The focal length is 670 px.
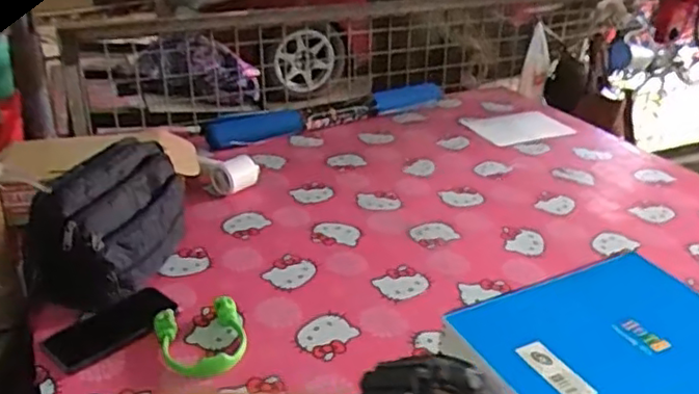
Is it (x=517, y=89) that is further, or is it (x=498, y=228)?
(x=517, y=89)

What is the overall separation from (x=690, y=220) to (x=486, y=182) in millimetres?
355

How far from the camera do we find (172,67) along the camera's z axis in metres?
1.665

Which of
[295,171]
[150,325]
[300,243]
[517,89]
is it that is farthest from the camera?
[517,89]

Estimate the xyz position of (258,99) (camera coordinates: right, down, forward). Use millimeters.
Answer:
(-225, -240, 1639)

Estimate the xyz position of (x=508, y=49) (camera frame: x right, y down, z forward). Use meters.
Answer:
(0.452, -0.419, 1.899)

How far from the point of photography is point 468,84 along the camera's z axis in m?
1.711

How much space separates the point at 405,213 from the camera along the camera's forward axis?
3.776ft

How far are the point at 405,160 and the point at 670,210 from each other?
49.4 centimetres

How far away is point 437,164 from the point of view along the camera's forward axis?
134.1cm

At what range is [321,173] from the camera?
1275 mm

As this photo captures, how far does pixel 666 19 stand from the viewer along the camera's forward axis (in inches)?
74.62

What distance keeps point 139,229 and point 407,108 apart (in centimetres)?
82.5

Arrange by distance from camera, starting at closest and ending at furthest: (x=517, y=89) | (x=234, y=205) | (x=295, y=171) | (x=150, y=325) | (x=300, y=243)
(x=150, y=325)
(x=300, y=243)
(x=234, y=205)
(x=295, y=171)
(x=517, y=89)

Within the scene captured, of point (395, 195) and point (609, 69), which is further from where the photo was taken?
point (609, 69)

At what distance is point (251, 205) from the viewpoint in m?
1.153

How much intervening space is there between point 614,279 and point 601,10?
1.430 metres

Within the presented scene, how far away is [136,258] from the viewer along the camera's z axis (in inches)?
34.81

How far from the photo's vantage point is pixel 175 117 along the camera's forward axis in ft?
5.151

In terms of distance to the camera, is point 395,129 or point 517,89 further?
point 517,89

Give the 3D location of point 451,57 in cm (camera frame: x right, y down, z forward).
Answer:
(28.0, -38.3, 183.8)

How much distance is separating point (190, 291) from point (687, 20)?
167.2cm

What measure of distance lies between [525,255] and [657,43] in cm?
123.6
